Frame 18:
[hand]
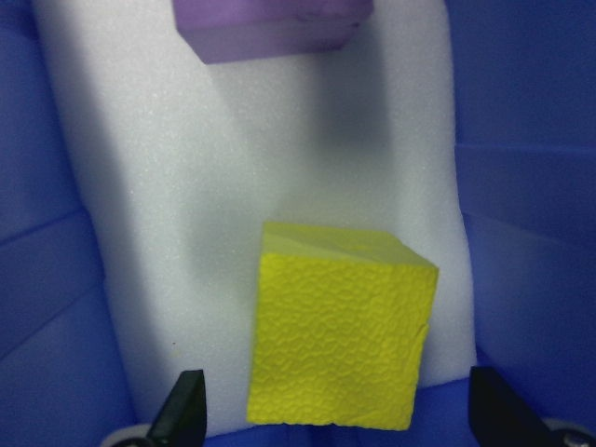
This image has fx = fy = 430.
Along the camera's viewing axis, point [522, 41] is 0.145 m out.
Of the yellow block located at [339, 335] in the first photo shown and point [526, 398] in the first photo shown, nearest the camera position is the yellow block located at [339, 335] in the first photo shown.
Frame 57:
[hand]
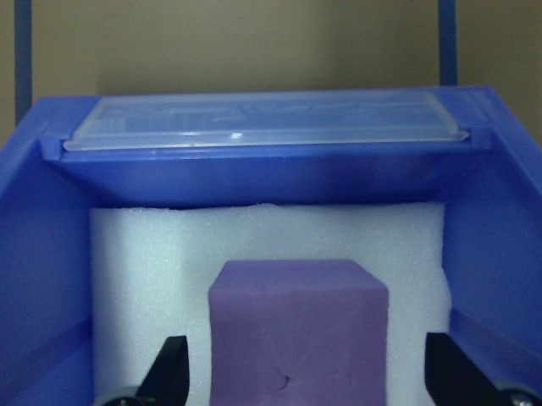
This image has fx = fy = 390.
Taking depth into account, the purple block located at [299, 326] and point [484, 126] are 0.104 m apart.
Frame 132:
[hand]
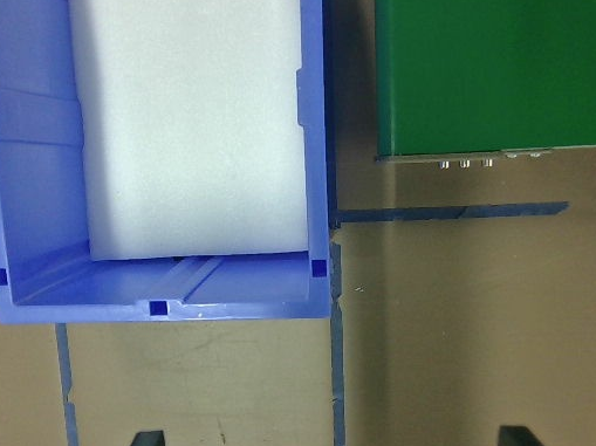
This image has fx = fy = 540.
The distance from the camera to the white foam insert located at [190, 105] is 0.407 m.
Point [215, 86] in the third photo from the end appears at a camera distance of 0.186 m.
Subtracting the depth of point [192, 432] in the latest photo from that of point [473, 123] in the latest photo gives -0.117 m.
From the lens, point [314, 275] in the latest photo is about 0.309 m away.
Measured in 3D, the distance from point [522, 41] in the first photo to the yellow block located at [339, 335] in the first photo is 0.117 m.
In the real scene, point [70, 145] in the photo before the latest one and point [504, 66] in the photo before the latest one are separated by 0.223 m, point to point.
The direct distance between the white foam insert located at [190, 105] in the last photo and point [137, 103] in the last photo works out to 0.040 m.
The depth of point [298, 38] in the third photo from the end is 0.155 m.
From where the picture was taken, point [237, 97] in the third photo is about 0.404 m away.
